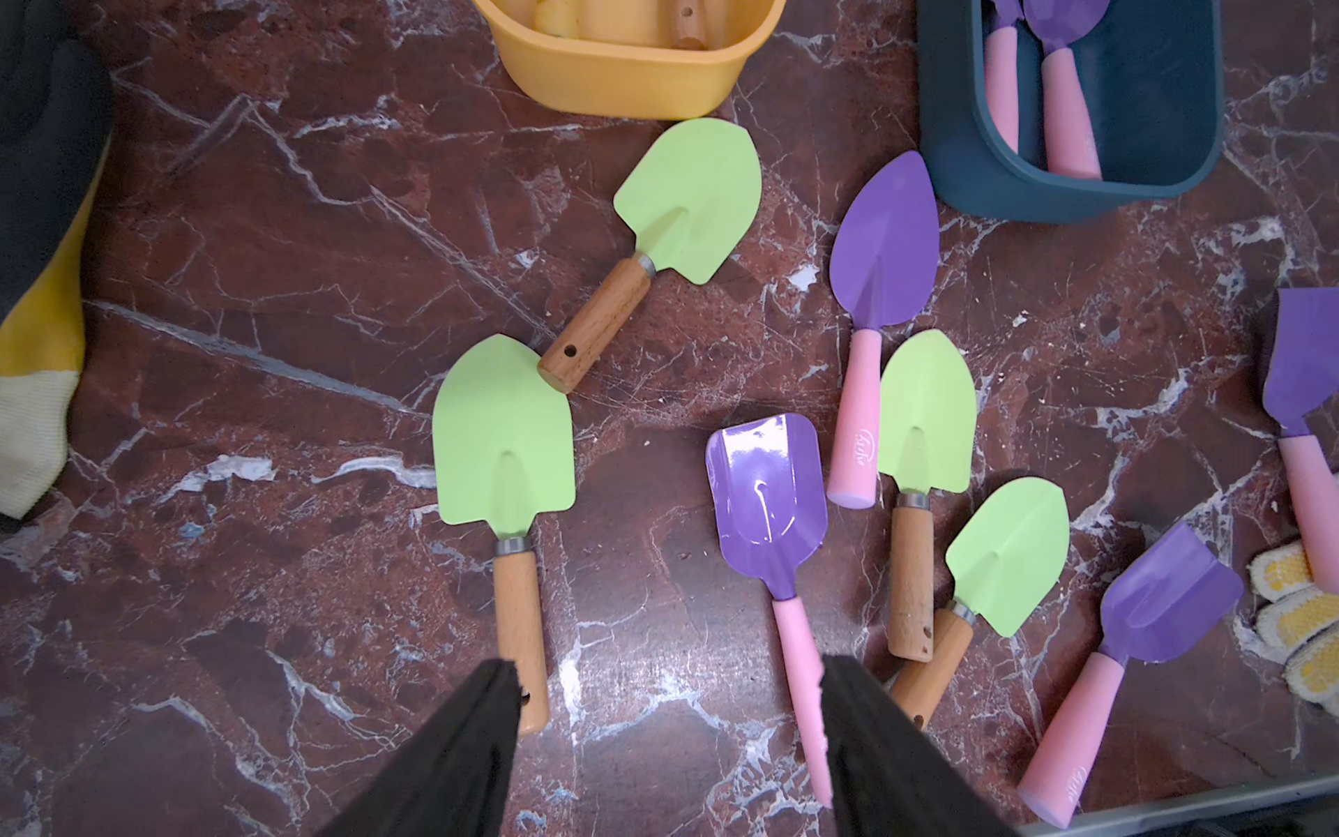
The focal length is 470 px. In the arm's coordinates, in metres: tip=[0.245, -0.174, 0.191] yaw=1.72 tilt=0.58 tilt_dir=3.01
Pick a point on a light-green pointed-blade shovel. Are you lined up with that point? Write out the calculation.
Light-green pointed-blade shovel: at (499, 413)
Going straight down, the gripper lands at: (612, 536)
Gap right in the image ≈ -0.064 m
Gap up in the image ≈ 0.066 m
Image right, in the arm's axes = (cos(yaw), sin(yaw)) = (cos(1.72), sin(1.72)) = (-0.149, 0.989)
Image up, in the arm's axes = (-sin(yaw), cos(yaw)) = (-0.989, -0.149)
Move = gap right · image right + gap up · image up = -0.064 · (-0.149, 0.989) + 0.066 · (-0.989, -0.149) = (-0.056, -0.073) m
Goal = tip + move = (0.245, -0.174) + (-0.056, -0.073) = (0.189, -0.247) m
Distance to move = √((-0.056)² + (-0.073)²) = 0.092 m
Lined up (within 0.02 m)? 0.092 ≥ 0.02, so no
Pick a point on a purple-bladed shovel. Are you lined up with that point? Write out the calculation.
Purple-bladed shovel: at (764, 469)
Going straight down, the gripper lands at: (612, 536)
Gap right in the image ≈ 0.086 m
Gap up in the image ≈ 0.037 m
Image right, in the arm's axes = (cos(yaw), sin(yaw)) = (cos(1.72), sin(1.72)) = (-0.149, 0.989)
Image up, in the arm's axes = (-sin(yaw), cos(yaw)) = (-0.989, -0.149)
Move = gap right · image right + gap up · image up = 0.086 · (-0.149, 0.989) + 0.037 · (-0.989, -0.149) = (-0.049, 0.080) m
Goal = tip + move = (0.245, -0.174) + (-0.049, 0.080) = (0.196, -0.094) m
Distance to move = √((-0.049)² + 0.080²) = 0.094 m
Lined up (within 0.02 m)? 0.094 ≥ 0.02, so no
